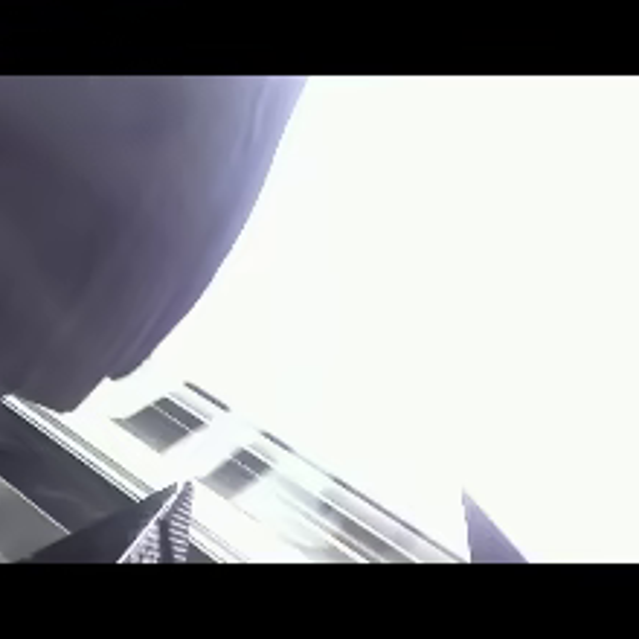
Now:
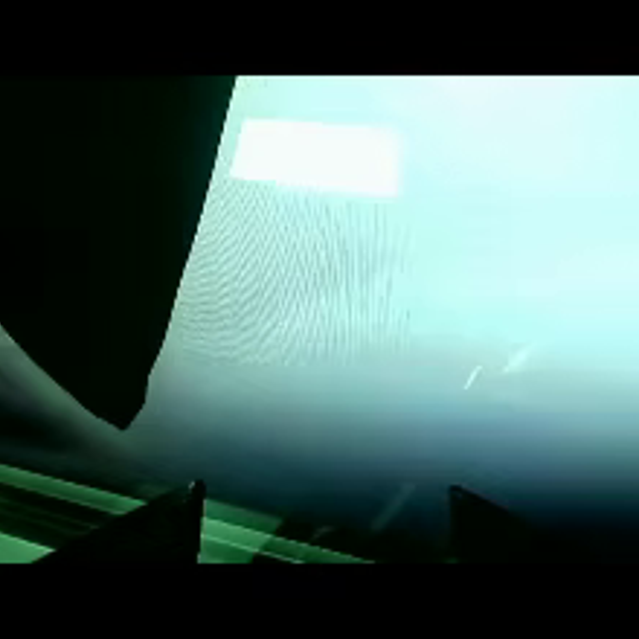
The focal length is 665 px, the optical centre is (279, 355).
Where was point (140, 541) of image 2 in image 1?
on the gripper
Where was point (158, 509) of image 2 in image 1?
on the gripper
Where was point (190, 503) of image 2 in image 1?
on the gripper
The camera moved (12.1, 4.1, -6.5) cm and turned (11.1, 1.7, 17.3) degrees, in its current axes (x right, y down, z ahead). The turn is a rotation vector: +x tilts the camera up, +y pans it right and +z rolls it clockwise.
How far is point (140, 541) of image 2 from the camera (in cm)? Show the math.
Same point in image 1: it moves with the camera, so can't triangulate
Estimated depth ~ 14.7 cm
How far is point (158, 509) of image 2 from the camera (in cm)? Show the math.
Same point in image 1: it moves with the camera, so can't triangulate
Estimated depth ~ 16.6 cm
